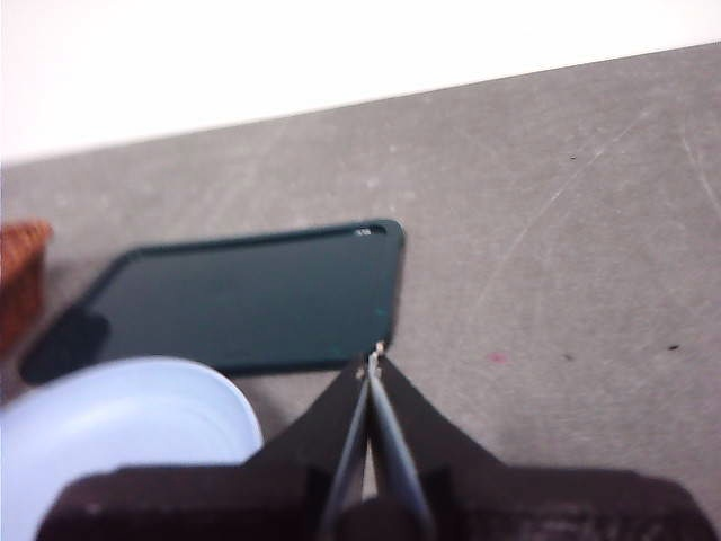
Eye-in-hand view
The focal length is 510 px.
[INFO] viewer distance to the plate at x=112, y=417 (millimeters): 306
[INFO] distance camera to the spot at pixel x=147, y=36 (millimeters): 713
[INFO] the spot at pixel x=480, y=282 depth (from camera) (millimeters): 339
